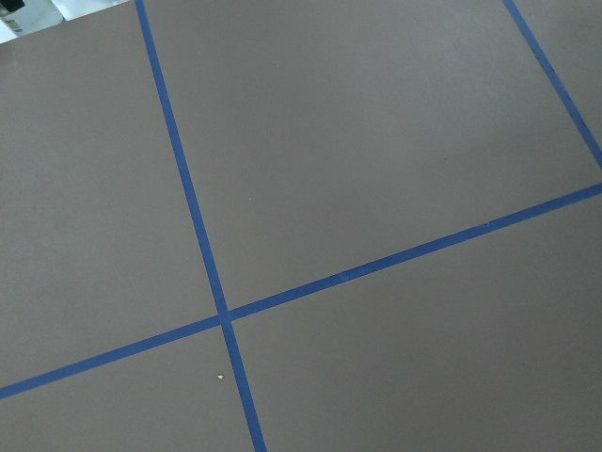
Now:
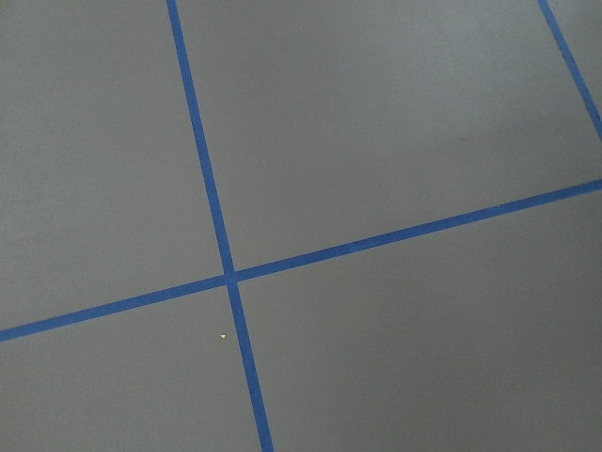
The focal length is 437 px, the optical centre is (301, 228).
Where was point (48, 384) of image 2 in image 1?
[53, 437]
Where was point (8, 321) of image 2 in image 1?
[13, 377]
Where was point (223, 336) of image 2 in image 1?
[220, 377]
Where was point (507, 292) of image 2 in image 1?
[505, 310]
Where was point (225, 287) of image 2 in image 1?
[219, 327]
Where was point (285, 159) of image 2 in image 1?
[271, 195]
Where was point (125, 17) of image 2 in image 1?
[110, 72]
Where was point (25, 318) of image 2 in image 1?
[29, 373]
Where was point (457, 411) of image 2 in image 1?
[463, 439]
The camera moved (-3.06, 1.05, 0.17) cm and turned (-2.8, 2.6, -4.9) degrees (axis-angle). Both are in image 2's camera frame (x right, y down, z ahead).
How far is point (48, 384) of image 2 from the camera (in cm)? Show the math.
Same point in image 1: (53, 437)
Lens distortion: small
With the camera's turn undone = (53, 437) rotated by (2.8, -2.6, 4.9) degrees = (15, 394)
Shift in x = 15 − 48 = -33 px
Pixels from centre = 15 − 301 = -286 px
Depth = (focal length × move right − pixels from centre × move ahead) ÷ shift = (437 × (-3.06) − (-286) × 0.17) ÷ (-33) = (-1337.22 − (-48.62)) ÷ (-33) = -1288.6 ÷ (-33) = 39.0 cm
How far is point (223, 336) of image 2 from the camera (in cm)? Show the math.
Same point in image 1: (220, 377)
Lens distortion: small
With the camera's turn undone = (220, 377) rotated by (2.8, -2.6, 4.9) degrees = (189, 347)
Shift in x = 189 − 223 = -34 px
Pixels from centre = 189 − 301 = -112 px
Depth = (focal length × move right − pixels from centre × move ahead) ÷ shift = (437 × (-3.06) − (-112) × 0.17) ÷ (-34) = (-1337.22 − (-19.04)) ÷ (-34) = -1318.18 ÷ (-34) = 38.8 cm
